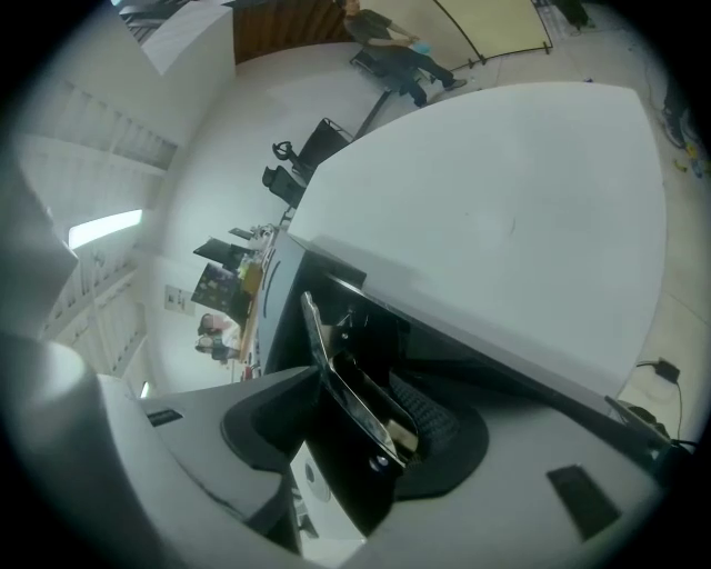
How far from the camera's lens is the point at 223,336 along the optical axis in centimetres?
169.9

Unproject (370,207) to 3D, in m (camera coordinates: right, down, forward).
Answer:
(0.022, -0.111, 0.226)

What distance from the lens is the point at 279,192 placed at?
2.50 meters

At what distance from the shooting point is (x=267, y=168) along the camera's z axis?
211.2cm

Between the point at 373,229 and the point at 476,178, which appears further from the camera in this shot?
the point at 373,229

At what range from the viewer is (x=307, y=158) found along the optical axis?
249.6cm

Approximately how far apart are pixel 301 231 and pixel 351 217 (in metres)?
0.27

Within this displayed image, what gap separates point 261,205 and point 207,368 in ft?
13.29

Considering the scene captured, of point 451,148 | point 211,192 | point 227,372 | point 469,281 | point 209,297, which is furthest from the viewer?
point 227,372

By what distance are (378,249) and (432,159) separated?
0.404 ft

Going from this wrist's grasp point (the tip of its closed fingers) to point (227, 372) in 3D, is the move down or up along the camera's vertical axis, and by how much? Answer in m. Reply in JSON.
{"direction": "down", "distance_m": 2.154}

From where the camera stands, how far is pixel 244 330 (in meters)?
1.43

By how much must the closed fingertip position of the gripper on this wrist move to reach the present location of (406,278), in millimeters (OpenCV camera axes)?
(53, -60, 43)

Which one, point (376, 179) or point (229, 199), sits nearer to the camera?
point (376, 179)

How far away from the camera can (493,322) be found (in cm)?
8.6

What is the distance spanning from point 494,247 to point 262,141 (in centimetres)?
393.4

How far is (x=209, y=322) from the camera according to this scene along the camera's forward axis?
164.5cm

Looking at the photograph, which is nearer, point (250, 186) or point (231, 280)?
point (231, 280)

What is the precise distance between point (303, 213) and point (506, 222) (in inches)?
21.35

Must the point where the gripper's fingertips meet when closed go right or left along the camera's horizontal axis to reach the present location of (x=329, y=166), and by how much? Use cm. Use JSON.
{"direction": "left", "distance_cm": 7.5}

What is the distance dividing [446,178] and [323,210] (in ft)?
0.97

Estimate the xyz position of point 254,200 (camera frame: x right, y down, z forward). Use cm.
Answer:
(-188.9, -161.5, 273.3)

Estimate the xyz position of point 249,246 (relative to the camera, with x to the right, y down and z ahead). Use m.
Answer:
(-1.126, -0.425, 1.614)

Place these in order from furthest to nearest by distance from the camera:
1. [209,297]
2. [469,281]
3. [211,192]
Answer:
[211,192], [209,297], [469,281]

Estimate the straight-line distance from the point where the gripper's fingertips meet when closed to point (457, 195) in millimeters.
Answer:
165

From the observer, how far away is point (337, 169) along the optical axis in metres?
0.40

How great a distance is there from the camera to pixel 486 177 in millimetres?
105
